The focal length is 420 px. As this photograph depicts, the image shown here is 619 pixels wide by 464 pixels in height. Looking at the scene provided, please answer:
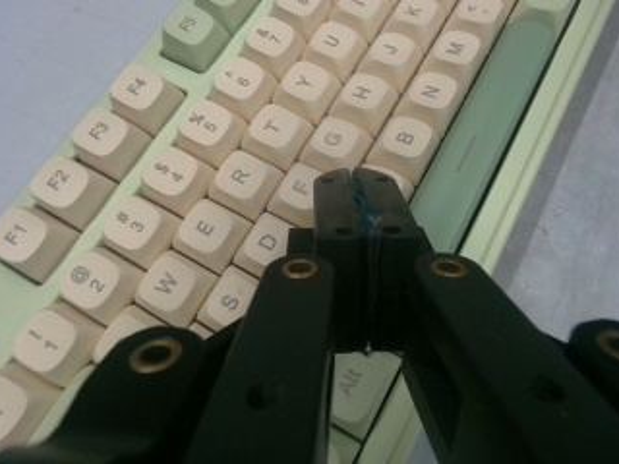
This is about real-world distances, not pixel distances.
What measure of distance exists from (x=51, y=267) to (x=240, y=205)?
0.193ft

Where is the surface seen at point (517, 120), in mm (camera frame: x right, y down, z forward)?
(65, -35, 128)

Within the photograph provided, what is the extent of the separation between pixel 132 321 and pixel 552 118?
0.458 feet

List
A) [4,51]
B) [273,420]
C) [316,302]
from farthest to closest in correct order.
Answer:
[4,51], [316,302], [273,420]

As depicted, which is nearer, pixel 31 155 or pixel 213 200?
pixel 213 200

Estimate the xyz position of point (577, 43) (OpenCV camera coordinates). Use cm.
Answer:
(9.1, -6.4, 13.8)

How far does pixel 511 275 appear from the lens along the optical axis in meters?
0.13

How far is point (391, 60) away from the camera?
0.442 ft

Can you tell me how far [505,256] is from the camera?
13.6 centimetres

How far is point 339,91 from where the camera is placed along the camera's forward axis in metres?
0.14

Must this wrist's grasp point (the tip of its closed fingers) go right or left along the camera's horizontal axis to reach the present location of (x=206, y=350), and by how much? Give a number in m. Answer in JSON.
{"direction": "left", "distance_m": 0.026}

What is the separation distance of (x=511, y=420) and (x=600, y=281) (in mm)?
106

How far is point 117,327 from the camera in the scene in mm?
115

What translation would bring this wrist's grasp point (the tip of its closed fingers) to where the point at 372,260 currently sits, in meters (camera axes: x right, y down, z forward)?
(0.003, 0.010, -0.024)

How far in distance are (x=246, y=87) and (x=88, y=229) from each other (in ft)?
0.21

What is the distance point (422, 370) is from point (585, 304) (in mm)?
80

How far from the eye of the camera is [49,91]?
0.20 m

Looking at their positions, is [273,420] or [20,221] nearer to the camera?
[273,420]

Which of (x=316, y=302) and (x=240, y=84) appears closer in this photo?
(x=316, y=302)

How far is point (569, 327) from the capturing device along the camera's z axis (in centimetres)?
12.5

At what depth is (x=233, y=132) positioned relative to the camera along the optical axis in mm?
132

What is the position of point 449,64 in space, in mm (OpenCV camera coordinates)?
(45, -54, 132)

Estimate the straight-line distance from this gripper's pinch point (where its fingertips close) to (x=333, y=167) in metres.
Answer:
0.02

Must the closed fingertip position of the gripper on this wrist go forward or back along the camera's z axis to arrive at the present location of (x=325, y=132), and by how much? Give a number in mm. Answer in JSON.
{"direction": "forward", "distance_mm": 21}

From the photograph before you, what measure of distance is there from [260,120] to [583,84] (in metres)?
0.12

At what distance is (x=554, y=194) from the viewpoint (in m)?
0.14

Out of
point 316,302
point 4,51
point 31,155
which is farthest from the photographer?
point 4,51
